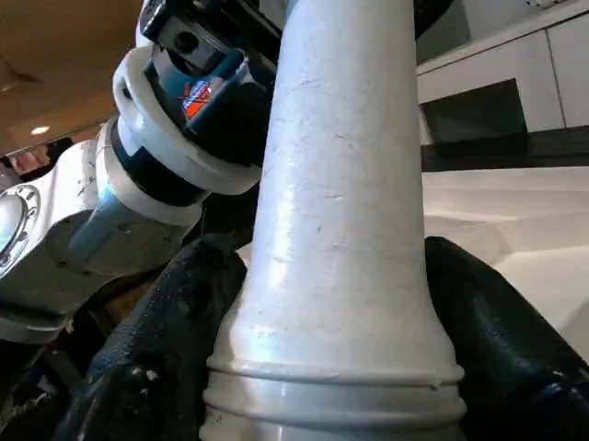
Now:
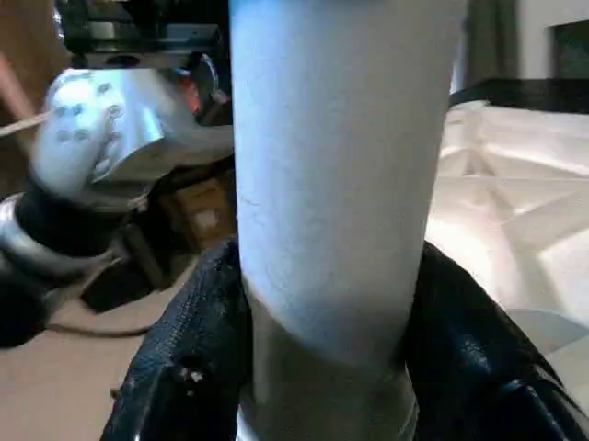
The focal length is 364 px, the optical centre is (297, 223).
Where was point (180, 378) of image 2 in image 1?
on the gripper
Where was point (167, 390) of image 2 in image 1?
on the gripper
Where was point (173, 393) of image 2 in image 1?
on the gripper
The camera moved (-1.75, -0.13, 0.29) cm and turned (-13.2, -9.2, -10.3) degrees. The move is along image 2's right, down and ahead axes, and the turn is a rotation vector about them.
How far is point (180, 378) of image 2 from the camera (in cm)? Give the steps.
Same point in image 1: it moves with the camera, so can't triangulate
Depth by eye ~ 6.1 cm
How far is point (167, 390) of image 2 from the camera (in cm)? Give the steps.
Same point in image 1: it moves with the camera, so can't triangulate
Depth by eye ~ 5.9 cm
